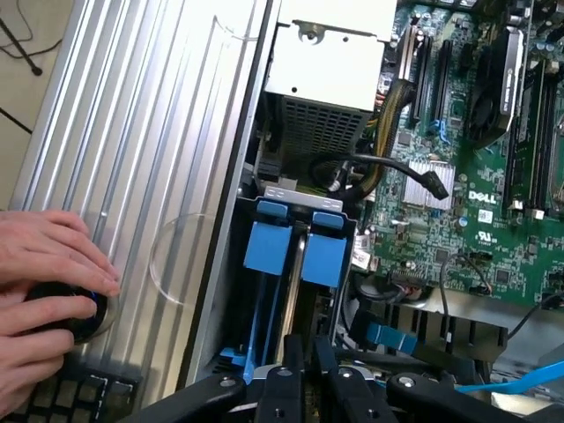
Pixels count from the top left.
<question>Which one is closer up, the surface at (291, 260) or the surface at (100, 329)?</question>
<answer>The surface at (291, 260)</answer>
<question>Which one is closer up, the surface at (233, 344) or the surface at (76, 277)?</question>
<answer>The surface at (233, 344)</answer>
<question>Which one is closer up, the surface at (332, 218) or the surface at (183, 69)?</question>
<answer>The surface at (332, 218)</answer>
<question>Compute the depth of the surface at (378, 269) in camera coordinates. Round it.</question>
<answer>33 centimeters</answer>
